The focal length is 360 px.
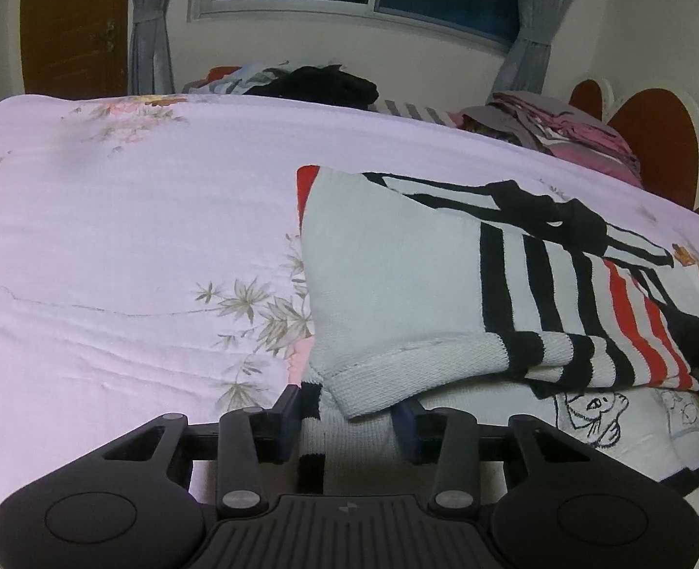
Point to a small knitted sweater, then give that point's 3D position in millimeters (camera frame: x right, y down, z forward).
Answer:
(396, 282), at (25, -1, 195)

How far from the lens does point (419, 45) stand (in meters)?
1.49

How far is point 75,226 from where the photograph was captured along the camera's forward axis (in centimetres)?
21.1

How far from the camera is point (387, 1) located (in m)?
1.38

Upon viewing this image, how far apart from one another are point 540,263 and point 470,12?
1.86 meters

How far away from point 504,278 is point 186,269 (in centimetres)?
19.6

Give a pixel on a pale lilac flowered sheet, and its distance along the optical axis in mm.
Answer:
(120, 243), 208 mm

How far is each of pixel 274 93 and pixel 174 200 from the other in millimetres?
953

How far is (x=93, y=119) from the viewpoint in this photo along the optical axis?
1.157 ft

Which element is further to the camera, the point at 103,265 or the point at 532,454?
the point at 103,265

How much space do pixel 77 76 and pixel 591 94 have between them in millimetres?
2729

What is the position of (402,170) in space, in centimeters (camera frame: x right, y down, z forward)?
(5.1, -11.1, 33.6)

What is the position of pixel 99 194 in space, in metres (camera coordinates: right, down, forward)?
(-0.206, -0.078, 0.243)

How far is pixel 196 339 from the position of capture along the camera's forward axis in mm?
170

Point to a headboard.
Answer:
[660, 136]

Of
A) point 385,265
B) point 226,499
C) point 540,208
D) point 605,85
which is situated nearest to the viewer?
point 226,499

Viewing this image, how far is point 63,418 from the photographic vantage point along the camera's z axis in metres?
0.12

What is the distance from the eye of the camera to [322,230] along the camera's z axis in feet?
0.72

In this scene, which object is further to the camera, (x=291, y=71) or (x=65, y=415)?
(x=291, y=71)

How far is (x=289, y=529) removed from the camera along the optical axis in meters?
0.05
